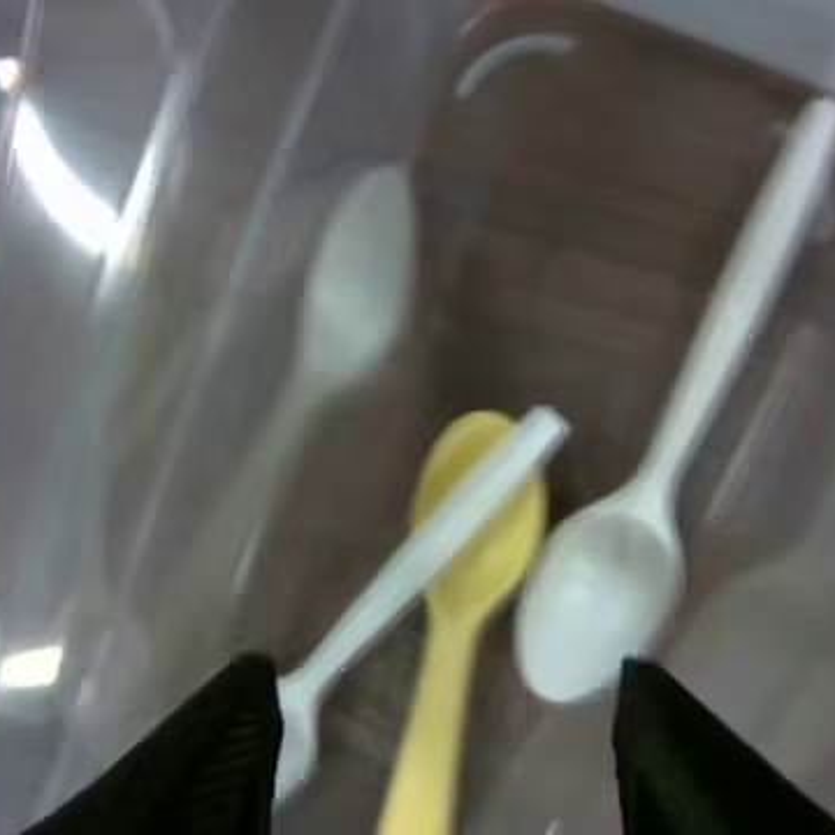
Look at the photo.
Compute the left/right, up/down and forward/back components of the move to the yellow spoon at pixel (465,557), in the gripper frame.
0.005 meters right, then 0.047 meters down, then 0.095 meters forward

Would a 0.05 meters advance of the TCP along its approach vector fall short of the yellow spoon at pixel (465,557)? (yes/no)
yes

